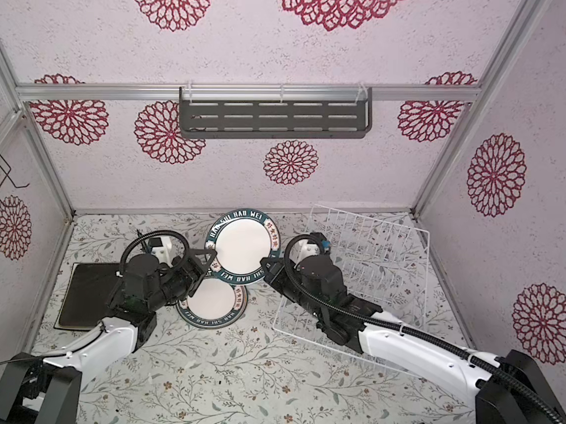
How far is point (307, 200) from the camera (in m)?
1.266
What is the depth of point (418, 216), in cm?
128.8
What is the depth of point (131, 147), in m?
1.083
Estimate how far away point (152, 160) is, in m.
1.121
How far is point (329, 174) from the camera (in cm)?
117.7
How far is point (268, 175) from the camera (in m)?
1.188
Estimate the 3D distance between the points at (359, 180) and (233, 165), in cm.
41.0
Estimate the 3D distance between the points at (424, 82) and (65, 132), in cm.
97.4
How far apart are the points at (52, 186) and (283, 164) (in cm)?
72.5
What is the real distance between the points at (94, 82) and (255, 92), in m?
0.409
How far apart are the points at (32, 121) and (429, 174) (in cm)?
118.7
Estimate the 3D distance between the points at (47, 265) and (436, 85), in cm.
121.5
